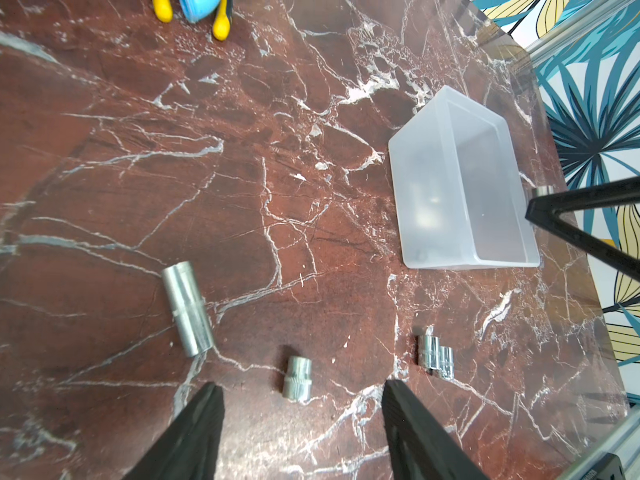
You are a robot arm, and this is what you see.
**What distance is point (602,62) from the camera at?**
Relative to the camera, point (602,62) sits at a depth of 60.7 centimetres.

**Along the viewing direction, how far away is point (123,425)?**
In this image, the depth of point (123,425) is roughly 12.9 centimetres.

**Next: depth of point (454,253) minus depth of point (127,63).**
Point (454,253) is farther from the camera than point (127,63) by 5.4 centimetres.

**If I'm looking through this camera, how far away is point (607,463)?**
From where the picture was taken, point (607,463) is about 39.8 centimetres away.

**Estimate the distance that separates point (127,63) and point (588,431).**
Straight-line distance, point (127,63) to point (588,431): 66.1 centimetres.

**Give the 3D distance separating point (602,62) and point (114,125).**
In the real scene, point (602,62) and point (114,125) are separated by 89.4 centimetres, point to point.

